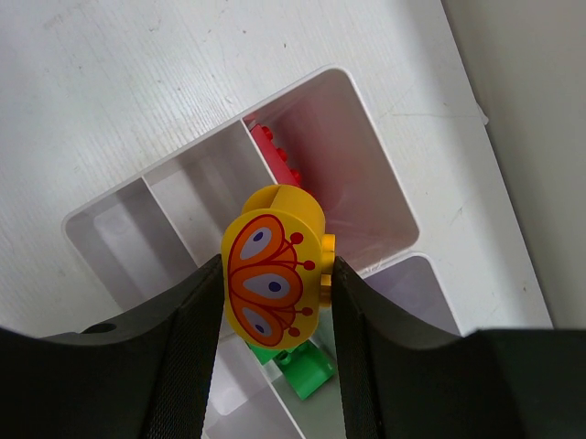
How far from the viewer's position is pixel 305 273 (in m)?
0.134

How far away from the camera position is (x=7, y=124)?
22.4cm

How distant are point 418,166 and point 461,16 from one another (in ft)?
0.499

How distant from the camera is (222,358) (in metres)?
0.279

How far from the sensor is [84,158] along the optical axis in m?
0.240

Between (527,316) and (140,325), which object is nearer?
(140,325)

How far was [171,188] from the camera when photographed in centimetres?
25.8

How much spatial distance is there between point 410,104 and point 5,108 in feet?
1.021

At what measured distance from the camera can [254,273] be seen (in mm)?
137

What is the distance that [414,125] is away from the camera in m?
0.334

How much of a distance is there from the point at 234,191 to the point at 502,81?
0.282 metres

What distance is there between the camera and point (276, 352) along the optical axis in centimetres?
25.4

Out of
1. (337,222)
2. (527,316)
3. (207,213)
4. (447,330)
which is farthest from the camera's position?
(527,316)

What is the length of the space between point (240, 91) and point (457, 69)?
0.721 ft

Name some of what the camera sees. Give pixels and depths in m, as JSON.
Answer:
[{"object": "held lego", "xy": [272, 264], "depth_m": 0.135}]

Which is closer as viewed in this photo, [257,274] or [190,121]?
[257,274]

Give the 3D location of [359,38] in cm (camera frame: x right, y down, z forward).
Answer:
(5.7, -16.1, 30.8)

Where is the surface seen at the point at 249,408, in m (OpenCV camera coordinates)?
(-0.034, 0.145, 0.280)
